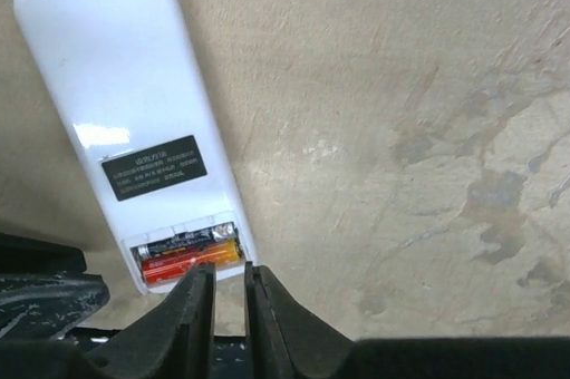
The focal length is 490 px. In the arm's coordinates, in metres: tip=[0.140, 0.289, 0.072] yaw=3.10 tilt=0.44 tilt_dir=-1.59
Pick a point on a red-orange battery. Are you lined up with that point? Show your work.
Red-orange battery: at (163, 269)
Where the gripper would land: (232, 210)
Error right in the image ≈ -0.029 m
Error up in the image ≈ -0.028 m
Image right, in the arm's axes = (cos(yaw), sin(yaw)) = (cos(3.10), sin(3.10)) = (-0.999, 0.042)
Image up, in the arm's axes = (-sin(yaw), cos(yaw)) = (-0.042, -0.999)
Move = error right × image right + error up × image up = -0.029 × (-0.999, 0.042) + (-0.028) × (-0.042, -0.999) = (0.030, 0.027) m
New position = tip + move = (0.140, 0.289) + (0.030, 0.027) = (0.170, 0.316) m
Length of the move = √(0.030² + 0.027²) = 0.040 m
Lined up (within 0.02 m)? 0.040 ≥ 0.02, so no
